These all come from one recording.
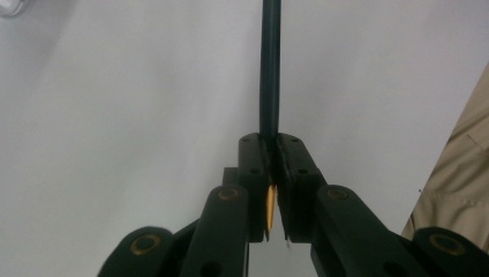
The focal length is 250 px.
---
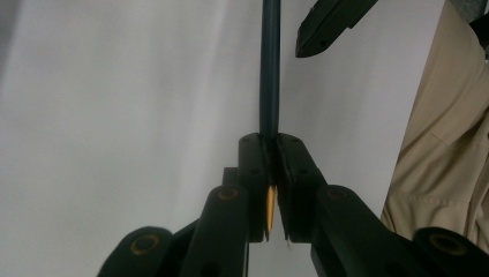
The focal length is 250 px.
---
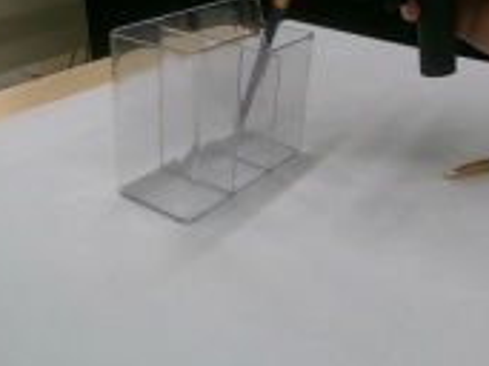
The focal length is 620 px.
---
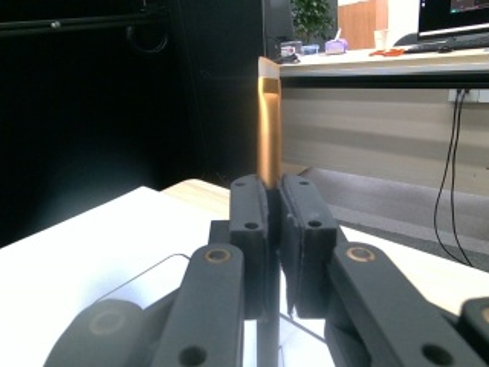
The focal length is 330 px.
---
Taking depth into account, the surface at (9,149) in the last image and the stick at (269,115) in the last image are 48.3 inches apart.
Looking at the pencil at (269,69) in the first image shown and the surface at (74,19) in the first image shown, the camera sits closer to the pencil at (269,69) in the first image shown.
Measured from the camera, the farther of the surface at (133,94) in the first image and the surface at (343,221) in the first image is the surface at (133,94) in the first image.
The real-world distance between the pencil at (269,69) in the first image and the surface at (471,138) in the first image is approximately 14.1 inches.
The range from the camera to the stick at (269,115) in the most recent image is 3.8 inches.
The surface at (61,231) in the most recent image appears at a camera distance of 18.8 inches.
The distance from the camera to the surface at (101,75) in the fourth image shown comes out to 48.9 inches.
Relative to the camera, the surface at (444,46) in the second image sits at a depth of 11.3 inches.
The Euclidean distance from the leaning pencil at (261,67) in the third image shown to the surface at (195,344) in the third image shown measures 6.5 inches.
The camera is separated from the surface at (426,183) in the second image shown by 12.5 inches.
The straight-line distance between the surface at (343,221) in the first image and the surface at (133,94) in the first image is 5.5 inches.
